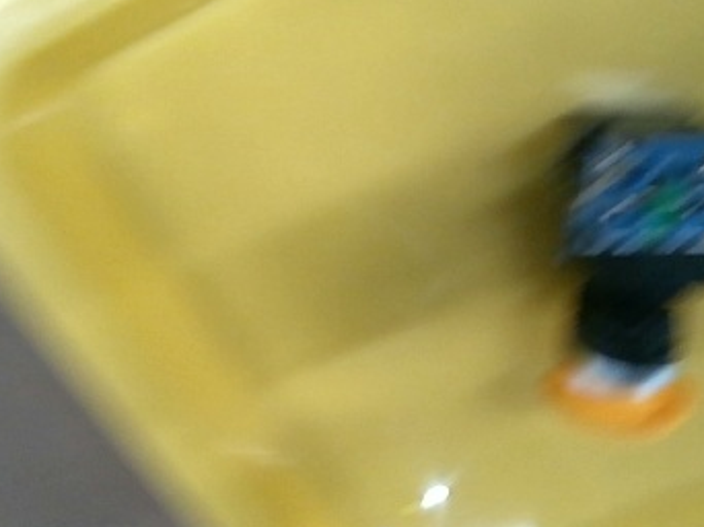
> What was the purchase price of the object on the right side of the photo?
The photo cannot show this
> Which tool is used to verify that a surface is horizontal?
A spirit level
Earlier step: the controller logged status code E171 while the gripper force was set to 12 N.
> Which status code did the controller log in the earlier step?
The controller logged status code E171.
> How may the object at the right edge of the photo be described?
A blurred black and blue item with an orange end
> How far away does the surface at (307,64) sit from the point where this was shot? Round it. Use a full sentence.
From the viewpoint of this photo, the surface at (307,64) is 20 centimeters away.
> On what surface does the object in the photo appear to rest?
A glossy yellow tray or bin
